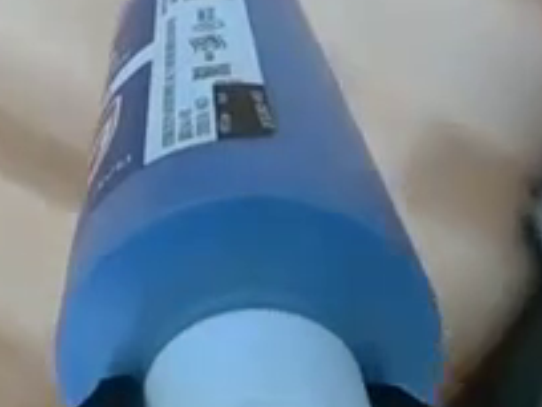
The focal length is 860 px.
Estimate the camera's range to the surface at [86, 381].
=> 103 millimetres
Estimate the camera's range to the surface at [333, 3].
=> 285 millimetres
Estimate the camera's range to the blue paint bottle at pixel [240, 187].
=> 100 millimetres
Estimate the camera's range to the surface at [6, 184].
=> 291 millimetres
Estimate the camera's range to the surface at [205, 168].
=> 105 millimetres
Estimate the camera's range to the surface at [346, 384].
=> 91 millimetres
